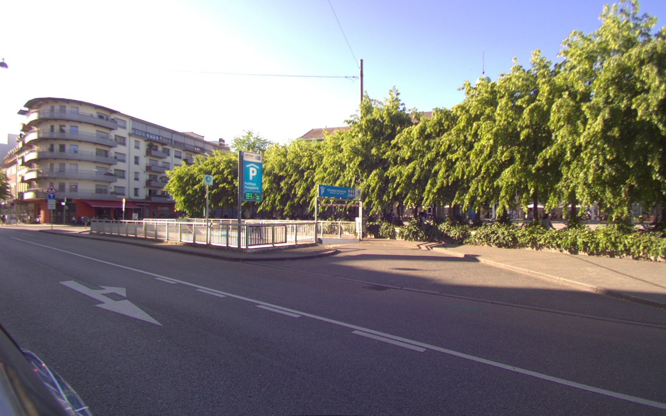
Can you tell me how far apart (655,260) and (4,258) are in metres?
21.4

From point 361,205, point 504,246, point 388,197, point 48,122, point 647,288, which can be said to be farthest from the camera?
point 48,122

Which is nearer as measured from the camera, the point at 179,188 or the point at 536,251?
the point at 536,251

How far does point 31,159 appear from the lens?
5130 centimetres

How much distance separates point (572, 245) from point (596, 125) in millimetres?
4107

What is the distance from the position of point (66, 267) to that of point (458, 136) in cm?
1539

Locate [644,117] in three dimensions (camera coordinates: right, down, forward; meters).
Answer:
(9.22, -2.53, 10.08)

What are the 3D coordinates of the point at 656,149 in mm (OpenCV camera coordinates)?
(9498, -1608, 9998)

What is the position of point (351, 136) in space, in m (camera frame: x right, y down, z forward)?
(1.55, -4.49, 22.79)

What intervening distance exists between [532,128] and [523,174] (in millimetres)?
1837

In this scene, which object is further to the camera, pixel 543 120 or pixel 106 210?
pixel 106 210

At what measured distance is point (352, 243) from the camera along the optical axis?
1968cm

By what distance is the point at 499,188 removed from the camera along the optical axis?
49.1ft

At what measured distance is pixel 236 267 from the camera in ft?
35.5

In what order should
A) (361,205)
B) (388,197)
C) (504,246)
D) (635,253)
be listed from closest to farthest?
(635,253)
(504,246)
(388,197)
(361,205)

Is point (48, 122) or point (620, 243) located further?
point (48, 122)

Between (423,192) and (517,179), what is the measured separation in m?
5.43

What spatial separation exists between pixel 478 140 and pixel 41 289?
51.2 ft

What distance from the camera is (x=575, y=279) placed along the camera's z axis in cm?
789

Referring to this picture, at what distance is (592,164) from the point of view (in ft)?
34.9

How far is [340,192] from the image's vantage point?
58.7 feet

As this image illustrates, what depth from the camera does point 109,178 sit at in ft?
182

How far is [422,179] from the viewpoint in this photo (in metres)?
16.9
